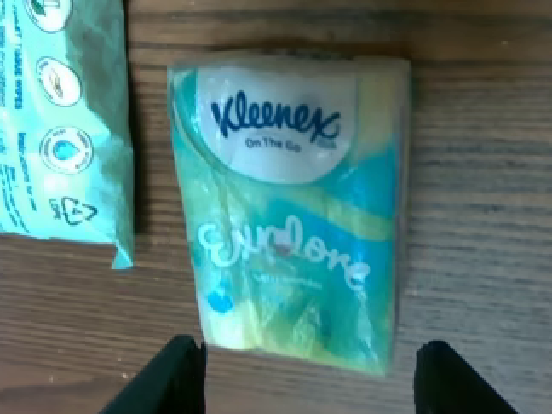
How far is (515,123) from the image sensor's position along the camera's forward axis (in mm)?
127

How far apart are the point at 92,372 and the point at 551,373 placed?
0.509ft

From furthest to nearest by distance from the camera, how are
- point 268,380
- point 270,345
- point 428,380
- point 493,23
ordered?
point 268,380 > point 270,345 > point 493,23 > point 428,380

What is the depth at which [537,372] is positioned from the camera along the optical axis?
6.07 inches

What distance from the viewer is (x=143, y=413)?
71mm

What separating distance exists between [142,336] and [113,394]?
3.3cm

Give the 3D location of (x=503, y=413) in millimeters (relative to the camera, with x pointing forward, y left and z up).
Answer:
(67, -28, -25)

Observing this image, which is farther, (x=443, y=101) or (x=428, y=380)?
(x=443, y=101)

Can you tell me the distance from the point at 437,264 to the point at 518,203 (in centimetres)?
2.8

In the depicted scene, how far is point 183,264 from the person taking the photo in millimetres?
177

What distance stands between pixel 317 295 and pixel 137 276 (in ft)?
0.246

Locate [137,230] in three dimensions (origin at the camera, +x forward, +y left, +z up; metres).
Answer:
(0.177, 0.042, -0.007)

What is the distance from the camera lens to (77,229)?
0.156 metres

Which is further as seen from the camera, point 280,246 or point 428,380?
point 280,246

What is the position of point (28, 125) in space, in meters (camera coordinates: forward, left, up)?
(0.142, 0.061, 0.021)

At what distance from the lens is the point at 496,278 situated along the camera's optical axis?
0.146 m

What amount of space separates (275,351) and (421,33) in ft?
0.288

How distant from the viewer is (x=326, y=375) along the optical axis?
7.01 inches

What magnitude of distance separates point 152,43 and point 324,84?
0.060m

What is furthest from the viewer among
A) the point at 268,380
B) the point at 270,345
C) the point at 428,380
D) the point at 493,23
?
the point at 268,380

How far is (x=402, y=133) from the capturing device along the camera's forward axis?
0.114 metres

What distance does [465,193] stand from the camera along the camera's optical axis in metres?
0.139
